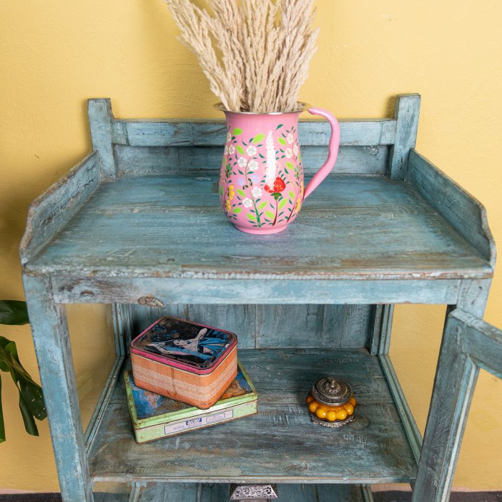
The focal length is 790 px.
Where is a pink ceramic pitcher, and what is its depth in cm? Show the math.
Pixel: (267, 168)
Endpoints: (243, 231), (301, 103)
Size in pixels = sqrt((301 - 243)^2 + (231 - 103)^2) = 141 px
Real size: about 19.9 cm
Distance from the camera = focal length * real size / size in pixels = 790 * 19.9 / 141 = 111.5 cm
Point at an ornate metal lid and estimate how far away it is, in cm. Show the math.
Pixel: (331, 391)
Endpoints: (312, 388), (351, 394)
Size in pixels = sqrt((351 - 312)^2 + (394 - 388)^2) = 39 px
Real size: about 6.6 cm
Distance from the camera = focal length * real size / size in pixels = 790 * 6.6 / 39 = 133.7 cm
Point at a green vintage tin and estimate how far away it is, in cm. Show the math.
Pixel: (182, 414)
Endpoints: (131, 416), (256, 400)
Size in pixels = sqrt((256 - 131)^2 + (416 - 400)^2) = 126 px
Real size: about 20.6 cm
Distance from the camera = focal length * real size / size in pixels = 790 * 20.6 / 126 = 129.2 cm
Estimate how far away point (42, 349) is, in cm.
110.3
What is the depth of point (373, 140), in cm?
134.8
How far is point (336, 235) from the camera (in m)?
1.146
